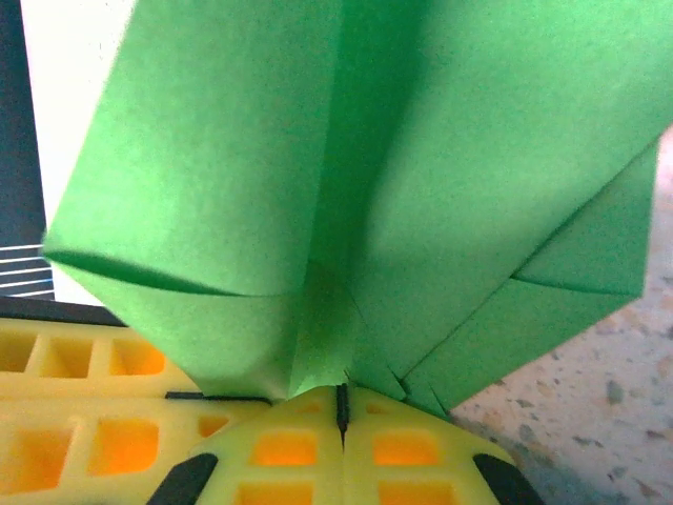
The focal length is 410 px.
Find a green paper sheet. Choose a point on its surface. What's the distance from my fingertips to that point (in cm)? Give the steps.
Where the fingertips would meet: at (344, 409), depth ≈ 9.3 cm
Green paper sheet: at (386, 197), depth ≈ 7.4 cm
Ahead = object depth − fingertip depth = 7.4 − 9.3 = -1.9 cm
Right of the fingertips ≈ 0.7 cm
Down from the fingertips ≈ -4.5 cm
Total distance = √(ahead² + right² + down²) = √((-1.9)² + 0.7² + (-4.5)²) = 4.9 cm
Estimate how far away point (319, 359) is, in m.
0.10
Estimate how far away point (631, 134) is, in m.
0.05
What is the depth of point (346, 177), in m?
0.08
